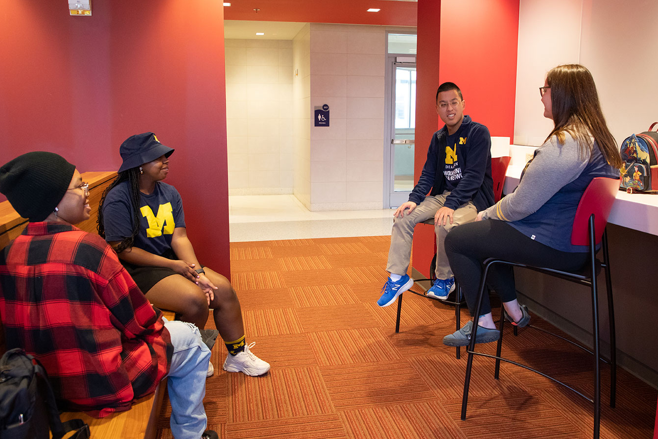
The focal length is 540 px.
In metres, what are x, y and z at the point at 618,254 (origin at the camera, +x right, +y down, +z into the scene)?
(1.55, 0.18, 2.87)

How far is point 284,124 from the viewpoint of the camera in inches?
379

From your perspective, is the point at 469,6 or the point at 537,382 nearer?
the point at 537,382

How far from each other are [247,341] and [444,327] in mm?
1250

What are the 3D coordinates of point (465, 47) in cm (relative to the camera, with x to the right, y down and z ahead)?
(102, -128, 398)

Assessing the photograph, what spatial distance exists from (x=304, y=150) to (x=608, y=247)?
610cm

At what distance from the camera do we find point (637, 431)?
2288mm

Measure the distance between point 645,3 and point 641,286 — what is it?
1512mm

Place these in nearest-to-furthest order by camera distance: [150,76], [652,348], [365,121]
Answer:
[652,348], [150,76], [365,121]

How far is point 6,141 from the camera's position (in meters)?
3.53

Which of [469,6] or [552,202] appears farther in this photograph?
[469,6]

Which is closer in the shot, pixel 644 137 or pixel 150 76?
pixel 644 137

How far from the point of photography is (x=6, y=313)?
150 centimetres

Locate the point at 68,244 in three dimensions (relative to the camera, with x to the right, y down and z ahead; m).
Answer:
(-0.70, 0.07, 1.46)

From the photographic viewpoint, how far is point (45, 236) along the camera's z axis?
148 centimetres

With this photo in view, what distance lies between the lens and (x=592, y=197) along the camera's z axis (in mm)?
2066

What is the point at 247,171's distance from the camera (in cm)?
969

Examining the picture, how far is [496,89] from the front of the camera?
13.3ft

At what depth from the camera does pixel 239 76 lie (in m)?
9.30

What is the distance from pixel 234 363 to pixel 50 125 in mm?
2048

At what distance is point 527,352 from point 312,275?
6.87 feet

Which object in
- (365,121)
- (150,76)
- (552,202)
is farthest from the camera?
(365,121)

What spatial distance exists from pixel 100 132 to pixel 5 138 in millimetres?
576
